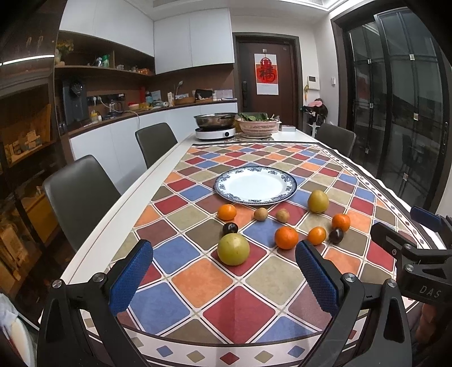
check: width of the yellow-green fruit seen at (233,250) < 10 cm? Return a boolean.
true
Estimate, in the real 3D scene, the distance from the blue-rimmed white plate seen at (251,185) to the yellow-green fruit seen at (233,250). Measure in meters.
0.261 m
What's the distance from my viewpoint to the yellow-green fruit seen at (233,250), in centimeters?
23.6 cm
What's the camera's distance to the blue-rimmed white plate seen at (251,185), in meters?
0.468 m
